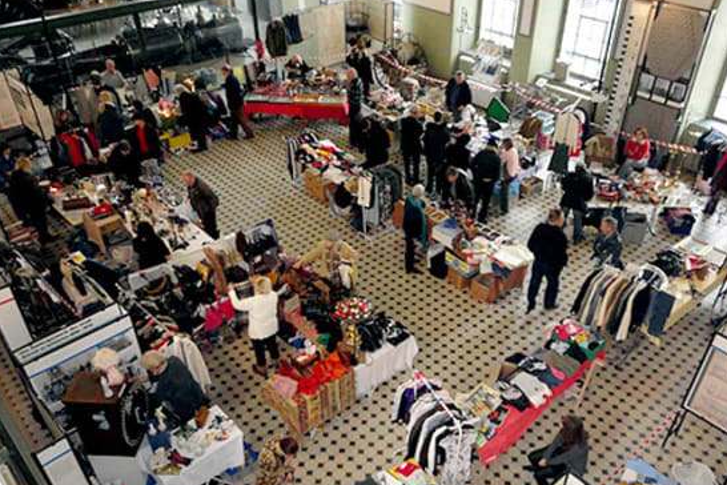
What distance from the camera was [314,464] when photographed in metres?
7.47

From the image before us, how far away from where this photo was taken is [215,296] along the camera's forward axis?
877 centimetres

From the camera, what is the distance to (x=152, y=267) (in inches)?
352

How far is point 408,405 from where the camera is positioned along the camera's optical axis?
22.8 feet

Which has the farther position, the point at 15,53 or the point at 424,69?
the point at 424,69

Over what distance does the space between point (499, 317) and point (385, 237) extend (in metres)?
2.69

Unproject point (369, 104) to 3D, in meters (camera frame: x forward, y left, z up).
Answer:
(14.07, -0.13, 3.06)

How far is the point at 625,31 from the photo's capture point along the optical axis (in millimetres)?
12881

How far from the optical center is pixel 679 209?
11.1 m

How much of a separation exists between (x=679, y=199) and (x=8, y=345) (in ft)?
33.5

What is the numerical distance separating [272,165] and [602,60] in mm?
7613

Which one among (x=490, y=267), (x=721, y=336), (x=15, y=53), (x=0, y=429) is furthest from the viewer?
(x=15, y=53)

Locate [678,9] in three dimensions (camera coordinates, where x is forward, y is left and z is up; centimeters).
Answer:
(1186, -594, 438)

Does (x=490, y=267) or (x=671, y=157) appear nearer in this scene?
(x=490, y=267)

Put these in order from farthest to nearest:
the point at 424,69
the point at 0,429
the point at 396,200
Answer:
the point at 424,69, the point at 396,200, the point at 0,429

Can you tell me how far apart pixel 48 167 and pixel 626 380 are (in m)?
11.2

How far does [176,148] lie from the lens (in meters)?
14.1

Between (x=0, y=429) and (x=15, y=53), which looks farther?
(x=15, y=53)

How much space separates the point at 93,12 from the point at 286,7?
4858mm

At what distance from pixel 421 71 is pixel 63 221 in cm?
978

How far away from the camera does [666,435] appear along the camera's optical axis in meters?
7.69

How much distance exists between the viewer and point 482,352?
890cm

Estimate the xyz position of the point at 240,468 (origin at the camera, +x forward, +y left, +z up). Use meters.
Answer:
(7.38, 1.42, -2.60)
